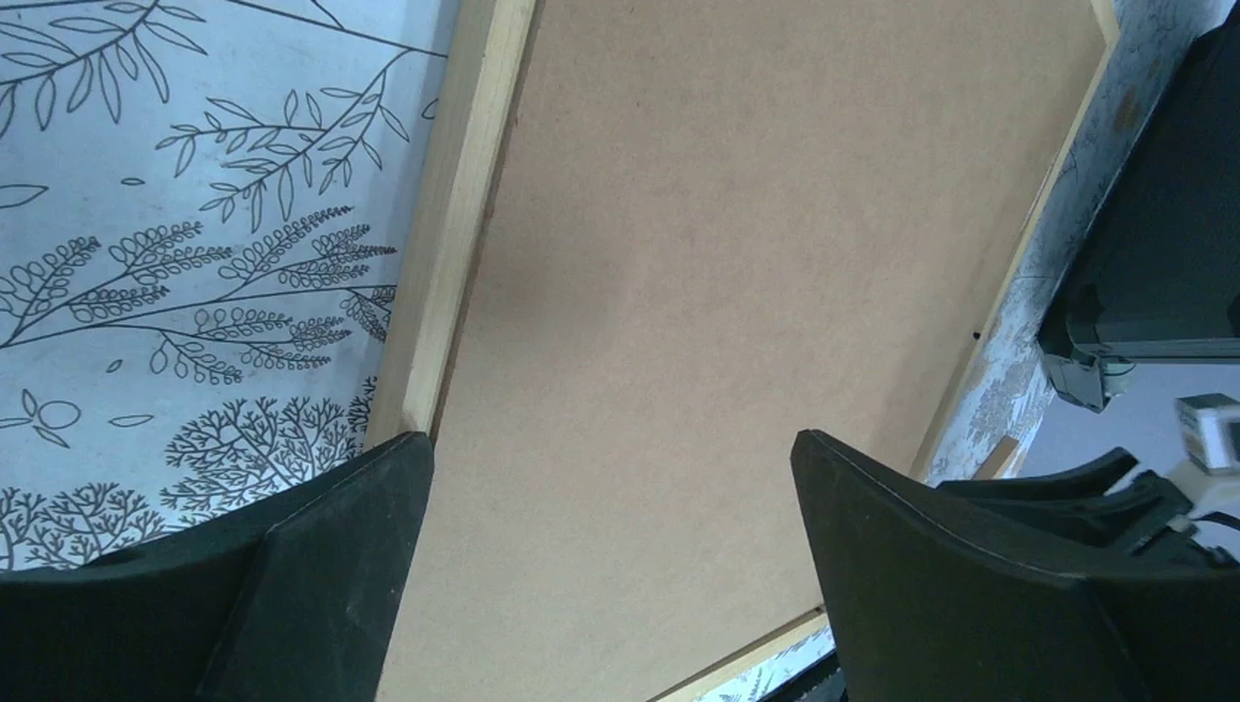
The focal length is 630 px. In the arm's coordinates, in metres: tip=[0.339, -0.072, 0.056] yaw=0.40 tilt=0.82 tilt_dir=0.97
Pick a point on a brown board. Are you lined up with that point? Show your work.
Brown board: pixel (781, 154)
Where the gripper would land if lowered straight down: (517, 374)
Offset right in the picture: about 0.113 m
Offset up in the picture: about 0.048 m
Picture right, in the arm's axes = (cos(yaw), sin(yaw)) = (cos(0.40), sin(0.40)) = (0.921, 0.389)
Picture up, in the arm's axes = (-sin(yaw), cos(yaw)) = (-0.389, 0.921)
Move = offset right * picture right + offset up * picture up = 0.113 * (0.921, 0.389) + 0.048 * (-0.389, 0.921) = (0.085, 0.088) m
New position = tip + move = (0.339, -0.072) + (0.085, 0.088) = (0.424, 0.016) m
Length of the move = sqrt(0.085^2 + 0.088^2) = 0.122 m
Lined up (within 0.02 m)? 0.122 >= 0.02, so no
